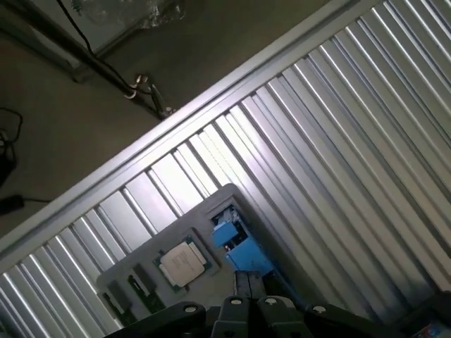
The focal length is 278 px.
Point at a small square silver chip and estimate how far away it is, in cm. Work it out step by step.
Pixel: (184, 264)
Endpoints: (166, 276), (200, 251)
Span in pixels = sqrt((200 - 166)^2 + (276 - 251)^2) = 42 px
Physical span: about 4.7 cm
Depth = focal length * physical span / span in pixels = 278 * 4.7 / 42 = 31.1 cm
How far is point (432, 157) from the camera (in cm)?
33.1
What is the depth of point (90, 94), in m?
1.197
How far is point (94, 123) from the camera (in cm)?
119.1
